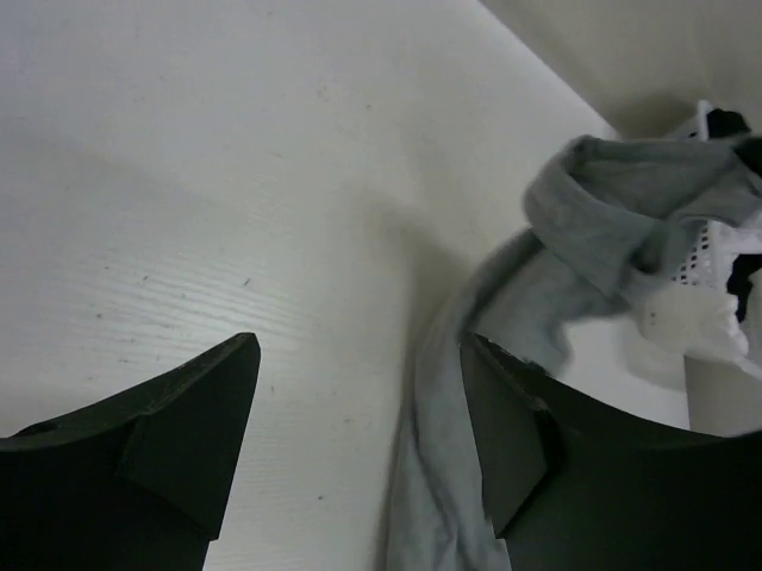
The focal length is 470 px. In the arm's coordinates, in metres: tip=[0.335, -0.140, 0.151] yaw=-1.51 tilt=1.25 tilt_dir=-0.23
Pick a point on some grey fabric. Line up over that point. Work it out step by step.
Grey fabric: pixel (617, 211)
Going straight down, the gripper lands at: (202, 372)
Error right in the image ≈ 0.168 m
Error up in the image ≈ 0.088 m
Image right, in the arm's axes = (cos(yaw), sin(yaw)) = (cos(-1.51), sin(-1.51)) = (0.061, -0.998)
Image up, in the arm's axes = (-sin(yaw), cos(yaw)) = (0.998, 0.061)
Move = error right · image right + error up · image up = 0.168 · (0.061, -0.998) + 0.088 · (0.998, 0.061) = (0.098, -0.162) m
New position = tip + move = (0.335, -0.140) + (0.098, -0.162) = (0.433, -0.302) m
Distance to move = √(0.098² + (-0.162)²) = 0.189 m
Lined up to begin with (within 0.02 m)? 0.189 ≥ 0.02, so no
